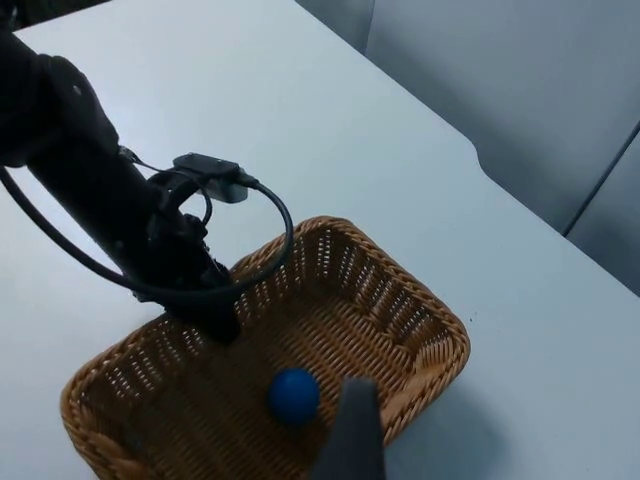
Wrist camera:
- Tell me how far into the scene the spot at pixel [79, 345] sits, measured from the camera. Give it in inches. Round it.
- 22in
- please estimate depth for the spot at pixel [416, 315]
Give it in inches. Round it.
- 22in
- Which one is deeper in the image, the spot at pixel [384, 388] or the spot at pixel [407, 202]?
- the spot at pixel [407, 202]
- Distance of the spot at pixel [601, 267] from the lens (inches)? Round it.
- 29in
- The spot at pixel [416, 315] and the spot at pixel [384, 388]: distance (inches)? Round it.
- 3in
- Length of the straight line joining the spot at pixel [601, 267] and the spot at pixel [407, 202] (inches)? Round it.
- 10in
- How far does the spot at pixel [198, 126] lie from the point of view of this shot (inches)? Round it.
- 29in
